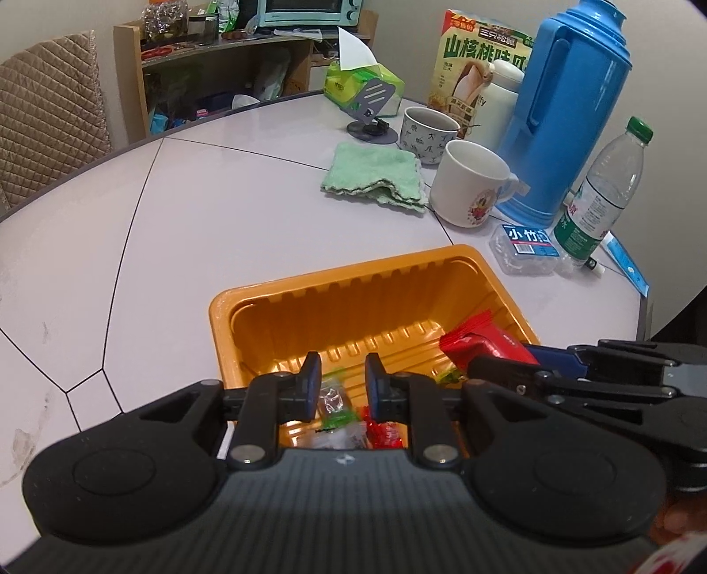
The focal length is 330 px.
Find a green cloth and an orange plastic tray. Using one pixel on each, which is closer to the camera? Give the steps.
Green cloth: at (376, 177), depth: about 38.4 cm
Orange plastic tray: at (354, 283), depth: about 22.8 cm
Depths: 22.8 < 38.4
Closer: orange plastic tray
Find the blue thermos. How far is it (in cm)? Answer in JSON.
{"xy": [570, 111], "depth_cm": 29.3}
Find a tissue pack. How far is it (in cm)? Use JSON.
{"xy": [359, 82], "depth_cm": 50.2}
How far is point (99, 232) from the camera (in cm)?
30.1
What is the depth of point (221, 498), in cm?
4.6
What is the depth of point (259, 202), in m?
0.366
